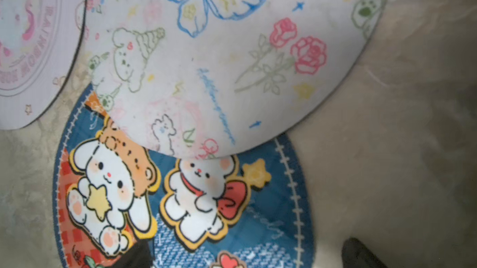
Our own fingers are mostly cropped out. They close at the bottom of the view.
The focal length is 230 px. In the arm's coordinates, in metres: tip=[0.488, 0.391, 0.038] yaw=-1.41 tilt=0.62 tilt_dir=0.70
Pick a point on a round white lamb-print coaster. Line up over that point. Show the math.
Round white lamb-print coaster: pixel (234, 18)
Where the gripper would land: (261, 237)
Gap right in the picture ≈ -0.012 m
Gap up in the picture ≈ 0.104 m
Picture right, in the arm's axes = (cos(yaw), sin(yaw)) = (cos(-1.41), sin(-1.41)) = (0.160, -0.987)
Picture up, in the arm's axes = (-sin(yaw), cos(yaw)) = (0.987, 0.160)
Move = gap right × picture right + gap up × picture up = -0.012 × (0.160, -0.987) + 0.104 × (0.987, 0.160) = (0.101, 0.028) m
New position = tip + move = (0.488, 0.391) + (0.101, 0.028) = (0.589, 0.419) m
Length of the move = √(0.101² + 0.028²) = 0.105 m
Lined up to begin with (within 0.02 m)? 0.105 ≥ 0.02, so no
